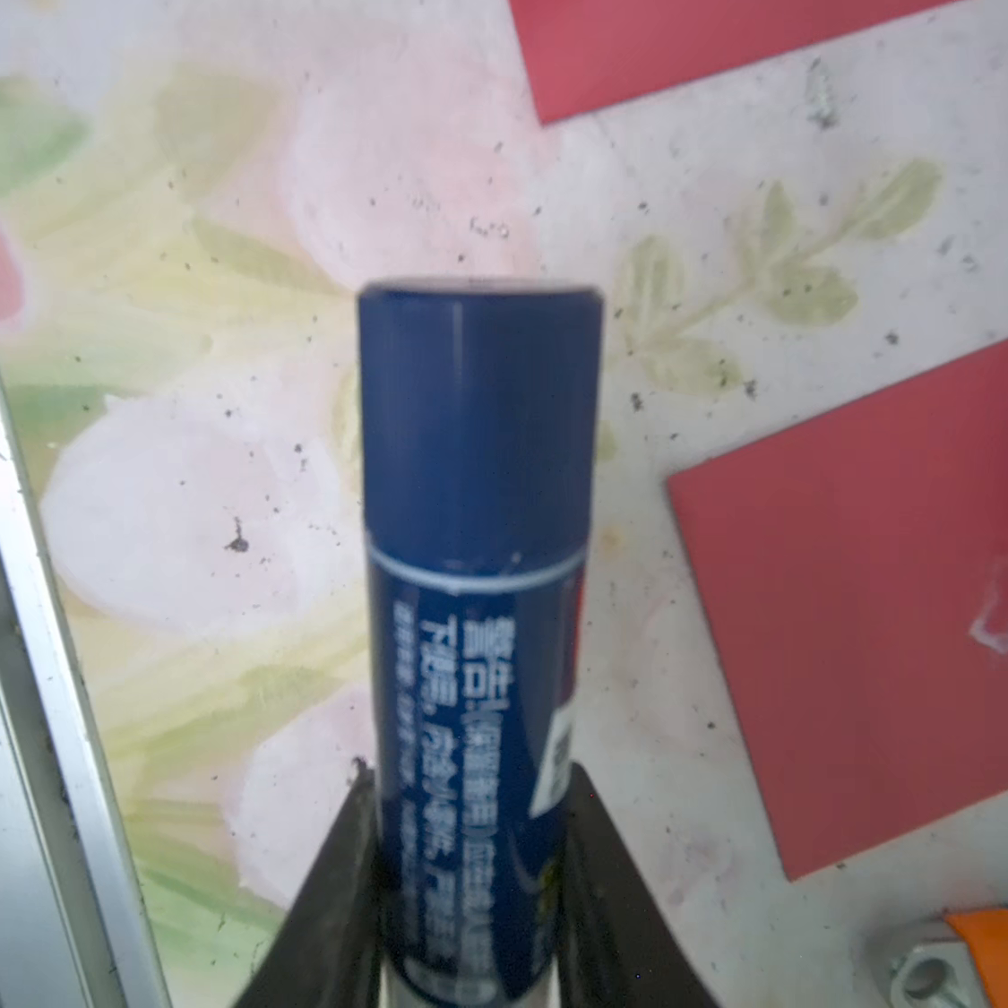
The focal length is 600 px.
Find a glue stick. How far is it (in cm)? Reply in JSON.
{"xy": [507, 562], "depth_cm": 5.8}
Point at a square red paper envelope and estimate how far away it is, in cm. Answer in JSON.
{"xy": [1003, 565], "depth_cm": 15.6}
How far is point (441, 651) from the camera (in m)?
0.06
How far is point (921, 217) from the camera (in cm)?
14.7
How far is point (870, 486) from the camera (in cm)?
15.2
